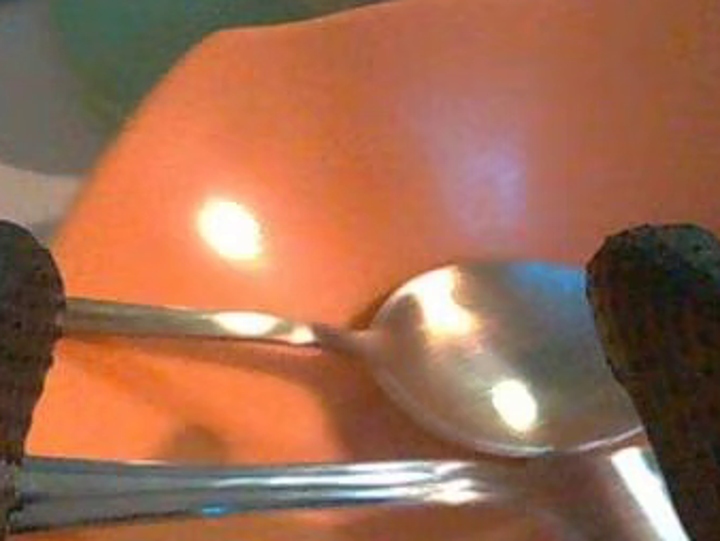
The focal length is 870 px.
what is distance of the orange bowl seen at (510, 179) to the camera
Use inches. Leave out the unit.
7.1
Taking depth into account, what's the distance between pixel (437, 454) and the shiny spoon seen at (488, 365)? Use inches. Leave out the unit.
0.7
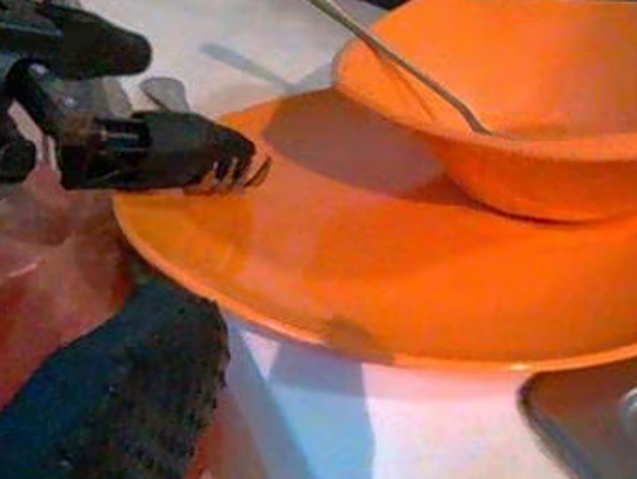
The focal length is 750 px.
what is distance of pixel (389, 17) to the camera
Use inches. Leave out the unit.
13.7
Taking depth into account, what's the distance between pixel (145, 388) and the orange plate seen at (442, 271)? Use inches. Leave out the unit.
7.5
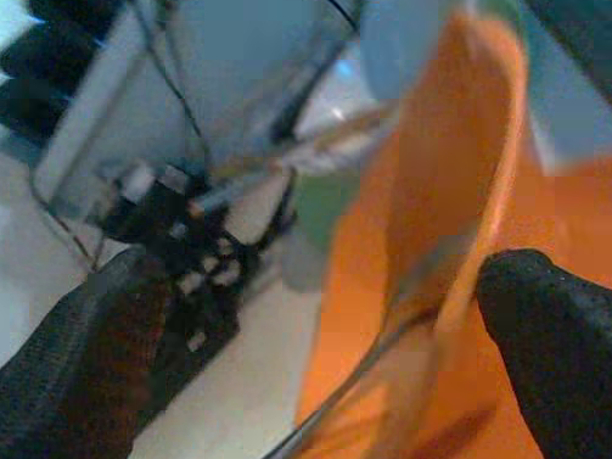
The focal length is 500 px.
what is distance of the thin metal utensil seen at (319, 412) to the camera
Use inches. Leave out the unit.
7.4
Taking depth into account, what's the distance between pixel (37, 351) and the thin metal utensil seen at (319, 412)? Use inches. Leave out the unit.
5.5
